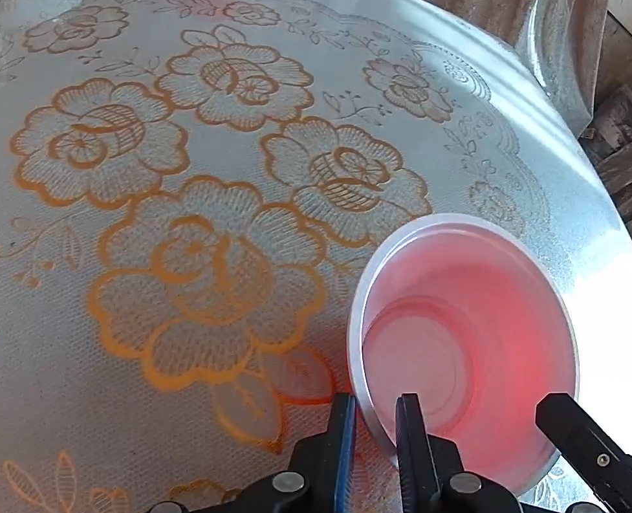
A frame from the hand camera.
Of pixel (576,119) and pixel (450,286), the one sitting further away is pixel (576,119).
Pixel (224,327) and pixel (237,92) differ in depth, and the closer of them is pixel (224,327).
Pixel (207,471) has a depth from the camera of 13.3 centimeters.
